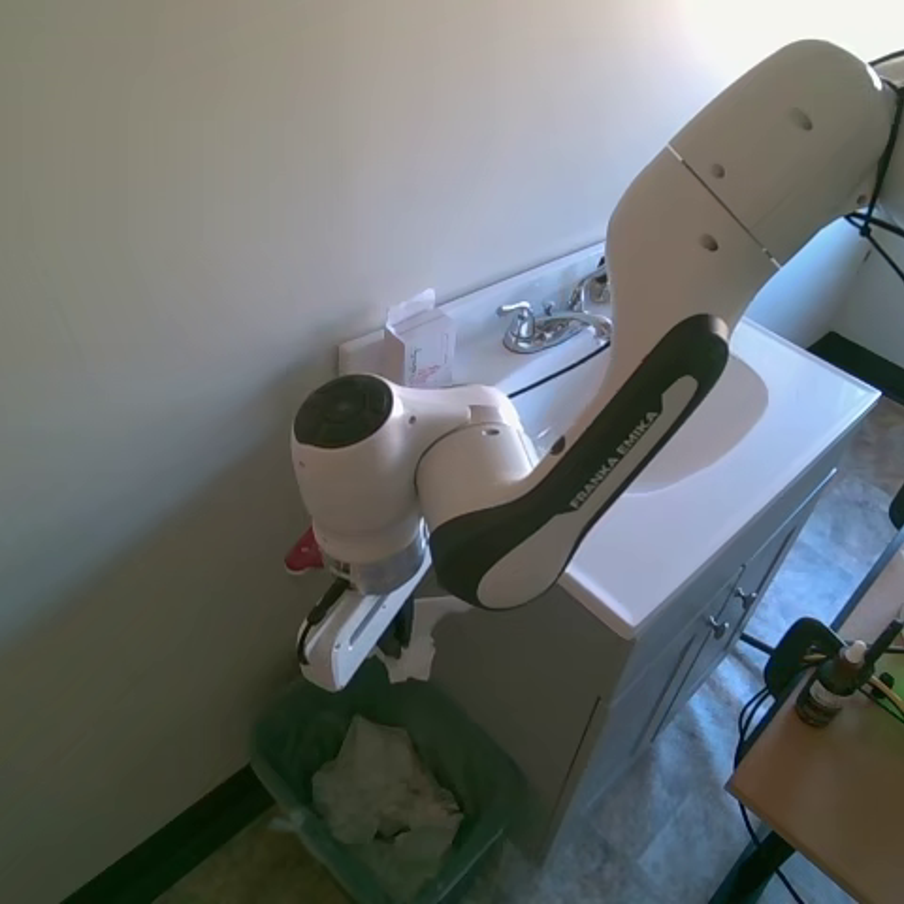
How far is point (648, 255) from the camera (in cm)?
45.9
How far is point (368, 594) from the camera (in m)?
0.612
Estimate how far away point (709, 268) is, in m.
0.452
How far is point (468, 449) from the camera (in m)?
0.535
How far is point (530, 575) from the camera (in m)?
0.503
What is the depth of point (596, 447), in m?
0.468
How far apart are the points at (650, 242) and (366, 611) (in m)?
0.375
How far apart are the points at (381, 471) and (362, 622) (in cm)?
17.9
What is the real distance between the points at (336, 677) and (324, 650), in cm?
3.7
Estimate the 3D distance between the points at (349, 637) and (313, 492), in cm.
14.9
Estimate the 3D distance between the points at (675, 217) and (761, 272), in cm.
6.7
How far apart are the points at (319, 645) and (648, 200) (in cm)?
41.4
